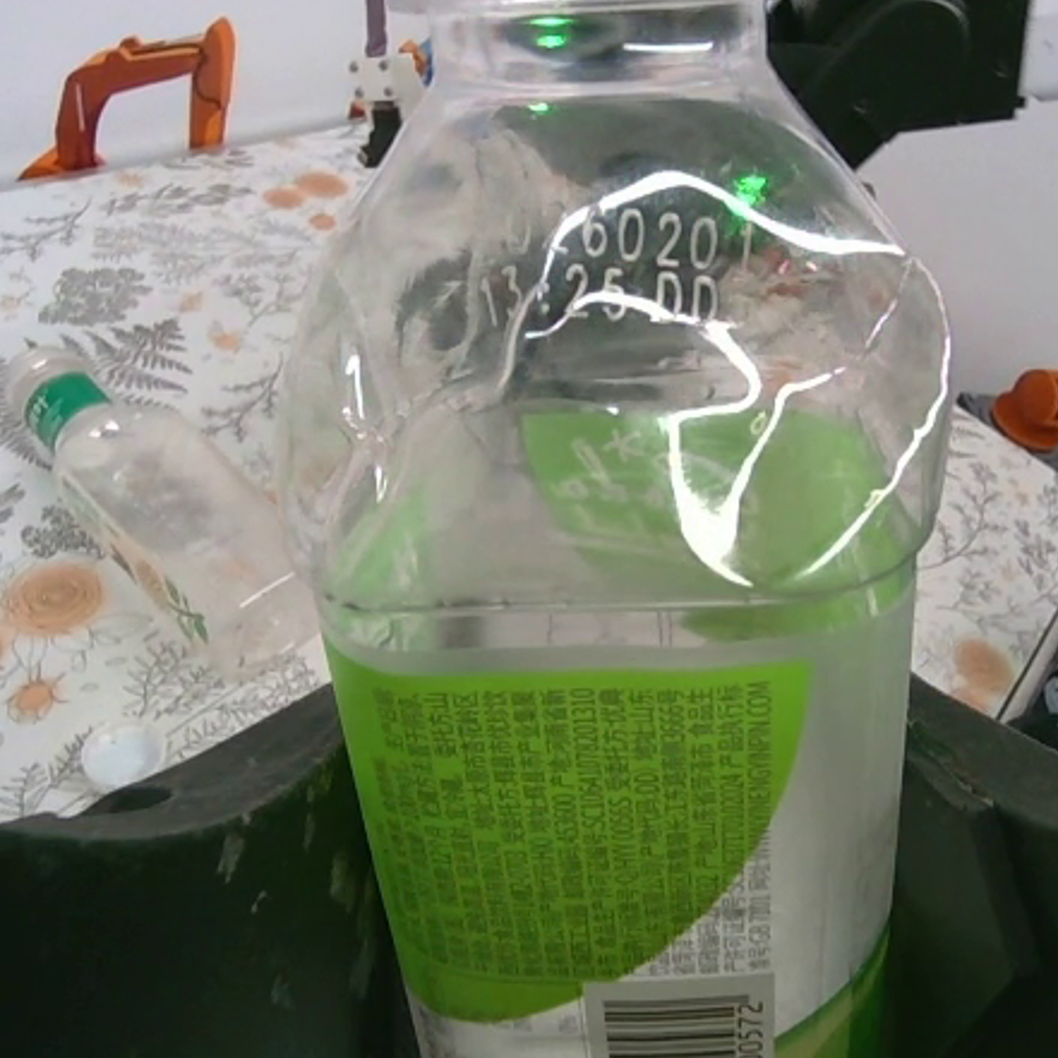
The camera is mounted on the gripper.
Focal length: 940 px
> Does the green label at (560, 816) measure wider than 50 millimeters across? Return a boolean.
False
